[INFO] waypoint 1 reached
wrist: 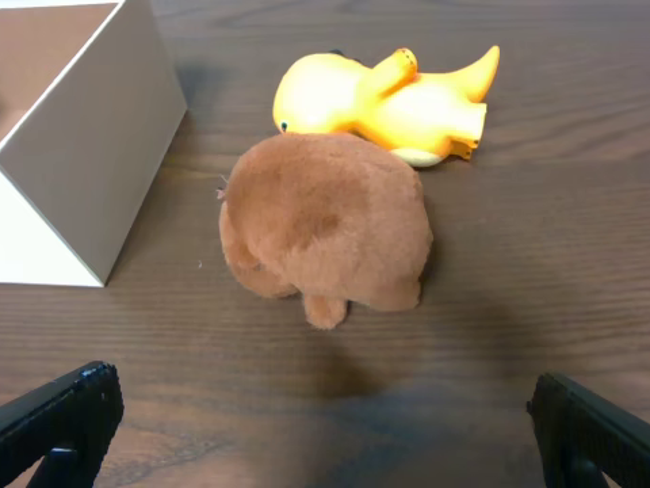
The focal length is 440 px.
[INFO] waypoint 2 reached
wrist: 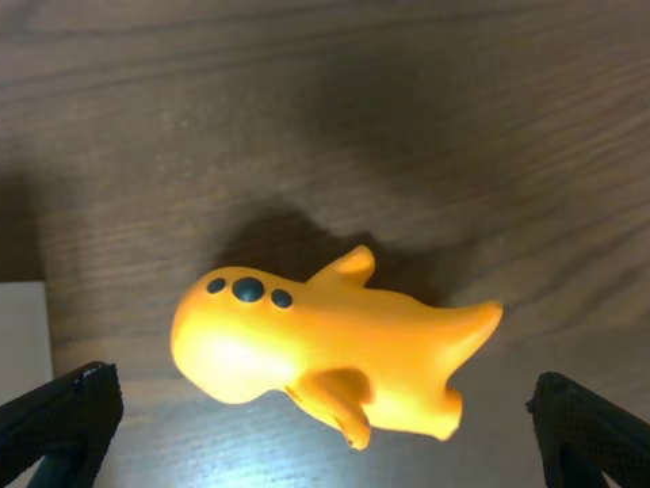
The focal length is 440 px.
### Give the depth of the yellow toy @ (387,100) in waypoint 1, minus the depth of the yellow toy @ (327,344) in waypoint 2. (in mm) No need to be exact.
81

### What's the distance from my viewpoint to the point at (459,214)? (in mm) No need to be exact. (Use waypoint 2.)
250

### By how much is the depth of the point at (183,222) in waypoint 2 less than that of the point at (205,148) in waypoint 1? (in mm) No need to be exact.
86

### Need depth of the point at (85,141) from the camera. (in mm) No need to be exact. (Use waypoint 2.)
257

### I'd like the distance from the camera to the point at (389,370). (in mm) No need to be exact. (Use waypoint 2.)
186

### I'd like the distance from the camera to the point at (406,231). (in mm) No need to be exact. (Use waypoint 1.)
195

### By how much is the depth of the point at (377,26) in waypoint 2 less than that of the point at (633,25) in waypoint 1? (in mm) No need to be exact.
144

